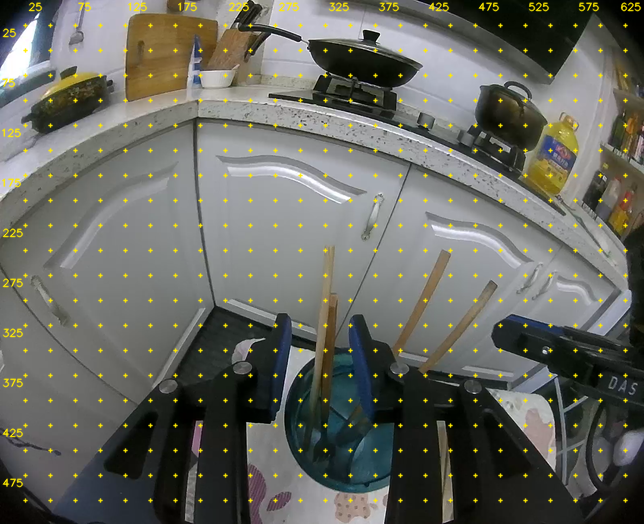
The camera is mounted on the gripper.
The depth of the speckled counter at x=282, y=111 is 14.4 in.
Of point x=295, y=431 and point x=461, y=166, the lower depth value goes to point x=295, y=431.
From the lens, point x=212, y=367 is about 28.7 in away.
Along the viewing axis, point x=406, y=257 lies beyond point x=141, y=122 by 10.3 in.
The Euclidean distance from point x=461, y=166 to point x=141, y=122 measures 20.8 in.
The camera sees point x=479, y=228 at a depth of 17.1 in.
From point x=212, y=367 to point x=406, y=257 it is 27.1 in.
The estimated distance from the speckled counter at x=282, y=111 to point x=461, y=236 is 16.7 in.
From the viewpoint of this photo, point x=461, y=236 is 18.0 in away.
